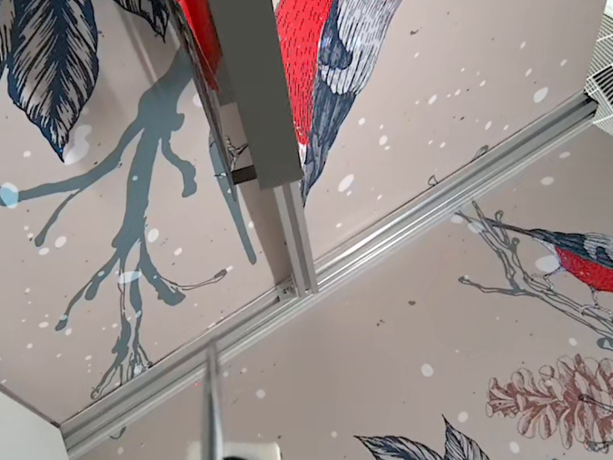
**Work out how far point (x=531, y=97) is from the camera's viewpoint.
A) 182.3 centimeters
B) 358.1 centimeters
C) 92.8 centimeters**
C

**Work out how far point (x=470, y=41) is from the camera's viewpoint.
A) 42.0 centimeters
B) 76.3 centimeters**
B

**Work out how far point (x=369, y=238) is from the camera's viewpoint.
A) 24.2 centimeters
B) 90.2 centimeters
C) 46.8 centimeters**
B

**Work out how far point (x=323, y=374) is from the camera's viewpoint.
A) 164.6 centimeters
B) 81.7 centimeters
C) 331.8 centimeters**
B

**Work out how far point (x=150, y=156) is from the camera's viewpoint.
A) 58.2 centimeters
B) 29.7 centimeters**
A

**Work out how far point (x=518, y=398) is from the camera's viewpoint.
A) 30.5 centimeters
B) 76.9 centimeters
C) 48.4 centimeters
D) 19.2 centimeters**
B

